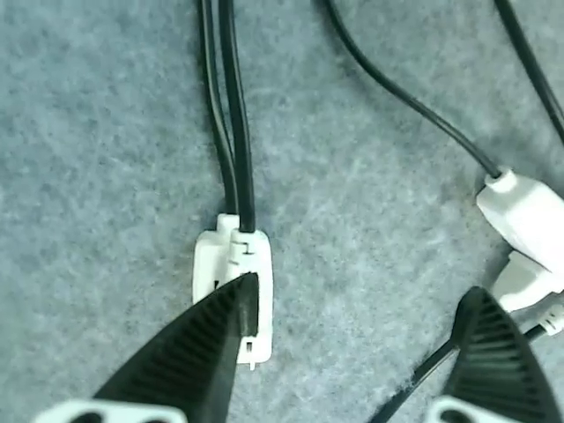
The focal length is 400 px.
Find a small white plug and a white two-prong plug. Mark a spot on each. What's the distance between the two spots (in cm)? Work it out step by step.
Small white plug: at (523, 282), depth ≈ 16.2 cm
White two-prong plug: at (227, 253), depth ≈ 14.4 cm
Difference across the image ≈ 11.8 cm
Depth difference = 16.2 - 14.4 = 1.8 cm
Distance = sqrt(difference across the image^2 + depth difference^2) = sqrt(11.8^2 + 1.8^2) = 11.9 cm
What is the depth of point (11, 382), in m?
0.155
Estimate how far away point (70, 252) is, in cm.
14.8
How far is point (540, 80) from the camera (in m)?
0.161
